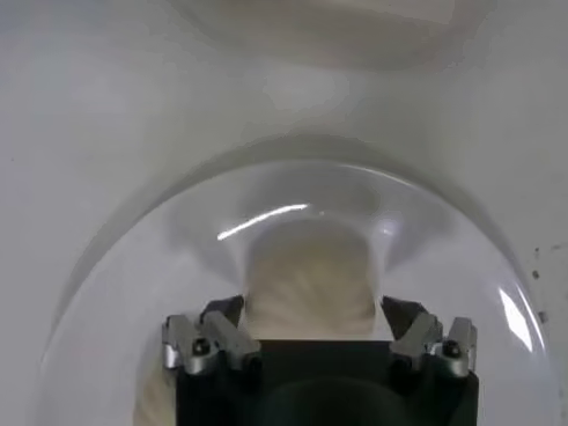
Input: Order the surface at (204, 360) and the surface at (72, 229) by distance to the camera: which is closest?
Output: The surface at (204, 360)
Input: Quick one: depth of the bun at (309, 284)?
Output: 25.2 centimeters
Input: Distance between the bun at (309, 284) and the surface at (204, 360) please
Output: 12.0 centimeters
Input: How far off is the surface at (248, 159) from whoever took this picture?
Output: 25.2 centimeters
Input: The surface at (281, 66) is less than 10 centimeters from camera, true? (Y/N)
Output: N
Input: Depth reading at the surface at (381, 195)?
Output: 23.2 centimeters
